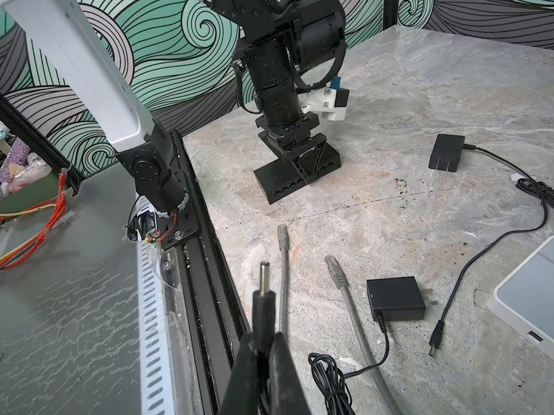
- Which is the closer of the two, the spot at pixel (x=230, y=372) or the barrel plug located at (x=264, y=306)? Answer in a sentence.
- Between the spot at pixel (x=230, y=372) and the barrel plug located at (x=264, y=306), the lens is nearest to the barrel plug located at (x=264, y=306).
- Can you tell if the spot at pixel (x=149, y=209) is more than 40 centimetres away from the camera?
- yes
